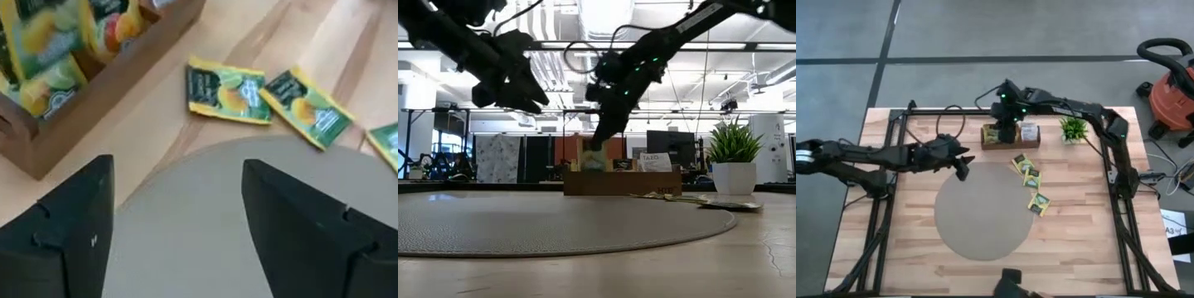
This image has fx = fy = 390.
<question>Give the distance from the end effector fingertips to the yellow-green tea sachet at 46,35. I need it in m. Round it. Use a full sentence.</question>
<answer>The yellow-green tea sachet at 46,35 lies roughly 0.18 m from the fingertips.</answer>
